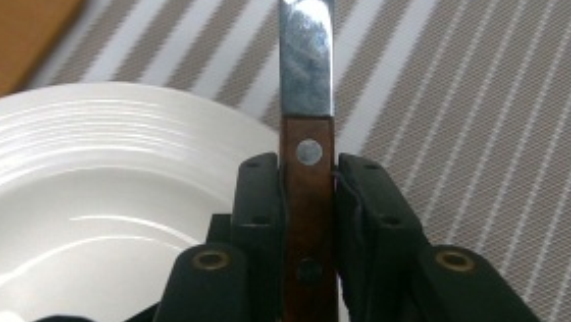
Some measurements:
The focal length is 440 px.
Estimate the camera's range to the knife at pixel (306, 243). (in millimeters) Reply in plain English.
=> The picture puts the knife at pixel (306, 243) at a depth of 92 mm.
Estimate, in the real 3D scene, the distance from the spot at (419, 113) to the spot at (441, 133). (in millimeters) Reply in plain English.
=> Measured point to point, the spot at (419, 113) and the spot at (441, 133) are 13 mm apart.
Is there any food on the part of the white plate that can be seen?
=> No, none is visible.
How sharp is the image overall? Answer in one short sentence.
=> The image is a little soft and low in detail.
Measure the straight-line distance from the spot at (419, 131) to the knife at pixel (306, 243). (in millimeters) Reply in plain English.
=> The actual distance between the spot at (419, 131) and the knife at pixel (306, 243) is close to 126 mm.
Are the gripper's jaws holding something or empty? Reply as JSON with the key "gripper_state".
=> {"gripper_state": "holding something"}
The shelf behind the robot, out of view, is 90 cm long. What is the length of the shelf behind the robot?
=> 90 cm
